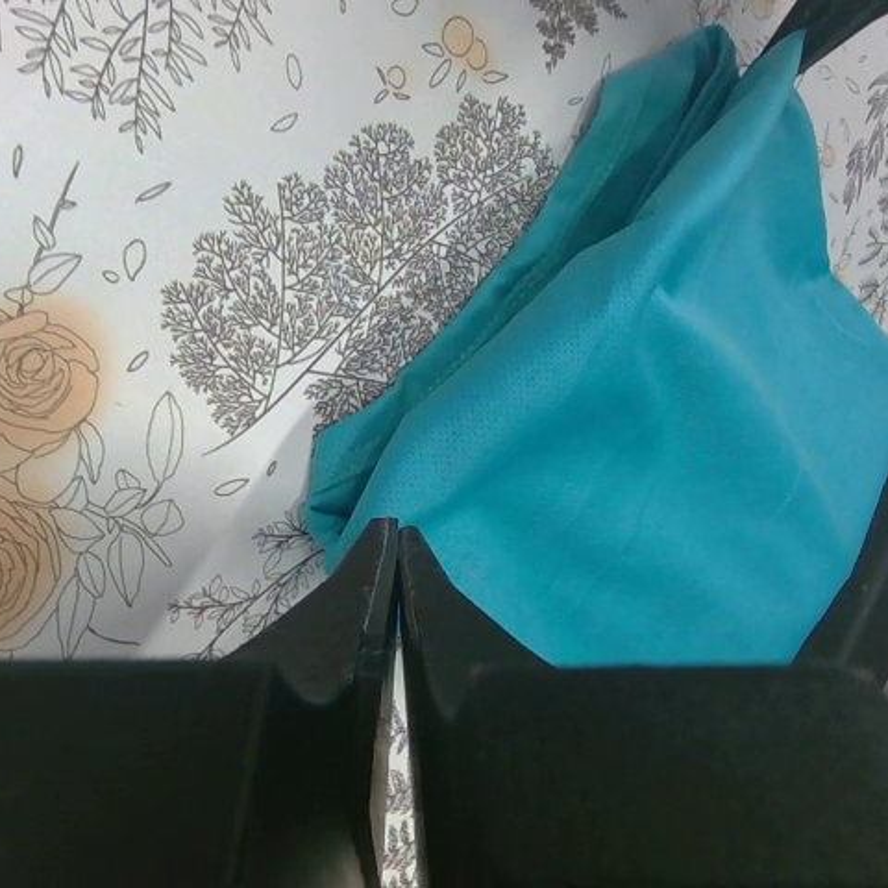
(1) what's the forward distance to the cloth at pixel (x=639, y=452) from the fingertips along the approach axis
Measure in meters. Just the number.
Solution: 0.051
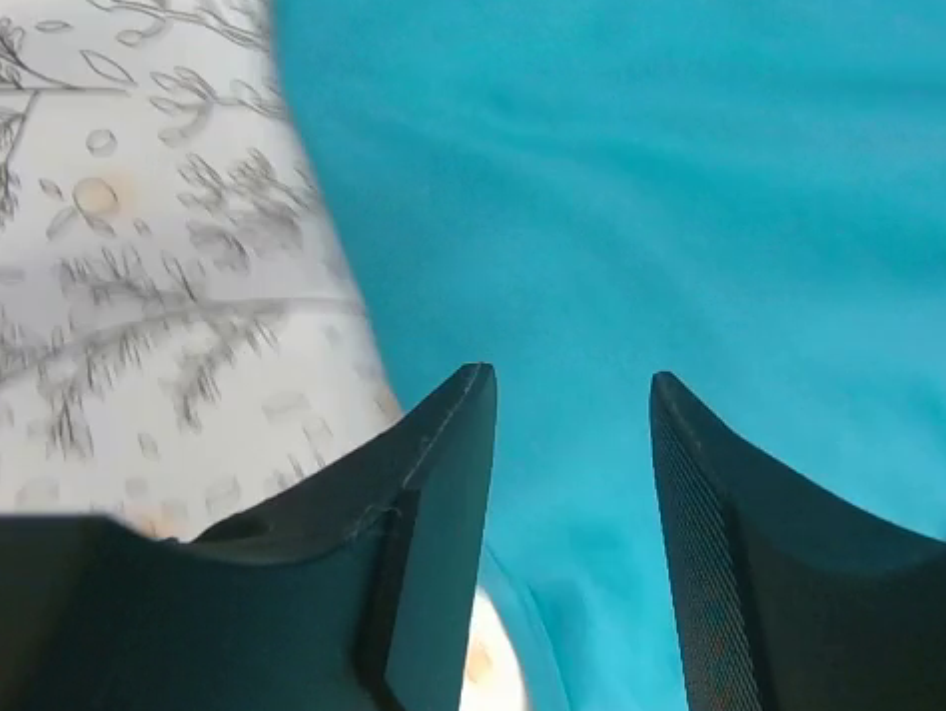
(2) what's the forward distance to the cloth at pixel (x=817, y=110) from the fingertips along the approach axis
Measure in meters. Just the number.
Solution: 0.078
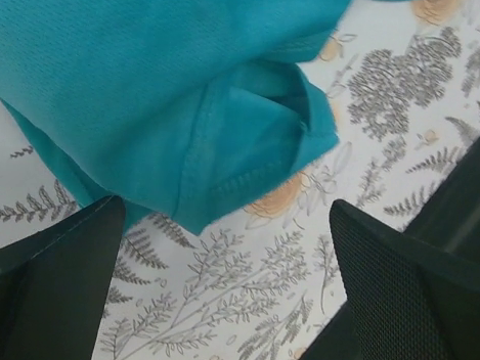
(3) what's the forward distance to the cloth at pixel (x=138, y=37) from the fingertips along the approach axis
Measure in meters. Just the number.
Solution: 0.009
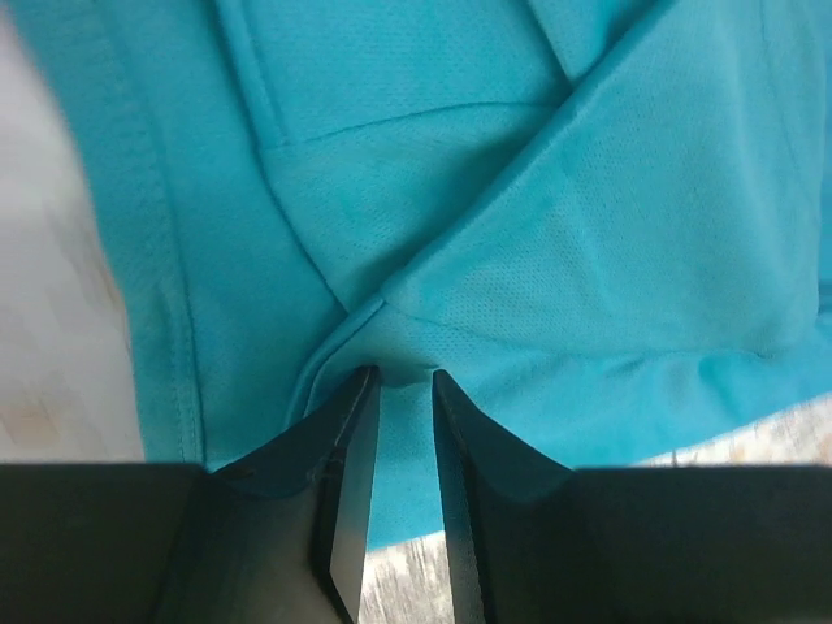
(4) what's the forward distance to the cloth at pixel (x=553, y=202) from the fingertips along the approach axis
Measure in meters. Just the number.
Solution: 0.018
